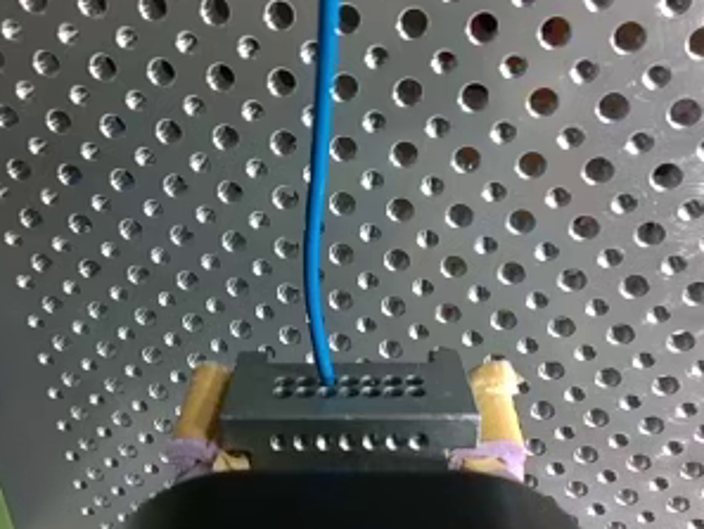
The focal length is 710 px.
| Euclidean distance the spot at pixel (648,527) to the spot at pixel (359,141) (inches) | 8.0 |
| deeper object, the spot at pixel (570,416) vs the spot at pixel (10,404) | spot at pixel (10,404) |
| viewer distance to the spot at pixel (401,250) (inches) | 9.8 |
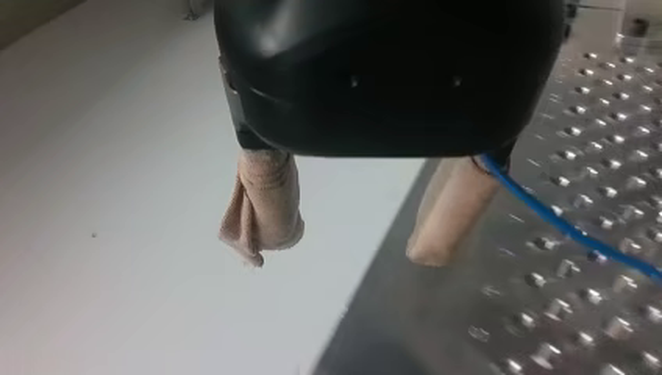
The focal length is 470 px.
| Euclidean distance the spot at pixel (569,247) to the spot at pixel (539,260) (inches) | 0.6 |
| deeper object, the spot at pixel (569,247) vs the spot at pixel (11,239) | spot at pixel (11,239) |
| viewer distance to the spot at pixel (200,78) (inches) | 12.7 |
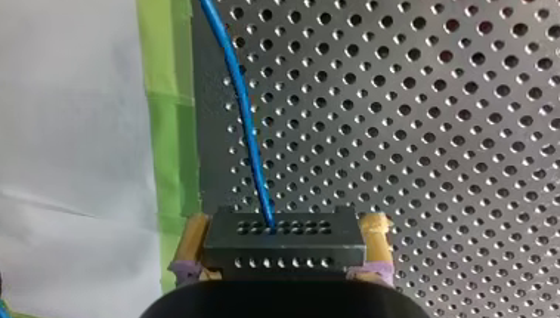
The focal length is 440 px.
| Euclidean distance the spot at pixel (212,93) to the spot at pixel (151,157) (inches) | 3.6 |
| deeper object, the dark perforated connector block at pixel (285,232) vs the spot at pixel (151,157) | spot at pixel (151,157) |
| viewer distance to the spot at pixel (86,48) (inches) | 13.8 |
